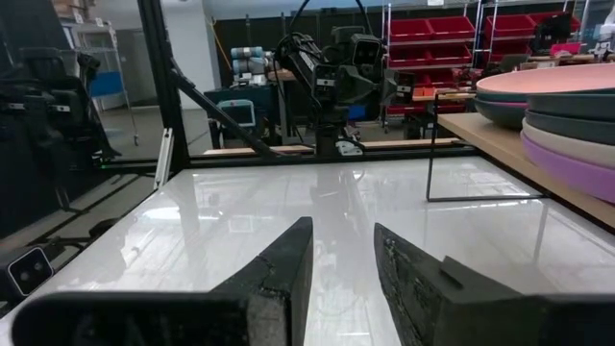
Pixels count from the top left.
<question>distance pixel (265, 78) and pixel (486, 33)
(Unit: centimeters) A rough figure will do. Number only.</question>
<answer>267</answer>
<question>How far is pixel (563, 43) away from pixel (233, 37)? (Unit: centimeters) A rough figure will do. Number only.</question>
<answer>354</answer>
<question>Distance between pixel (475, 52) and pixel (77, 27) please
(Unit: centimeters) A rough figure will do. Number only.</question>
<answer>436</answer>
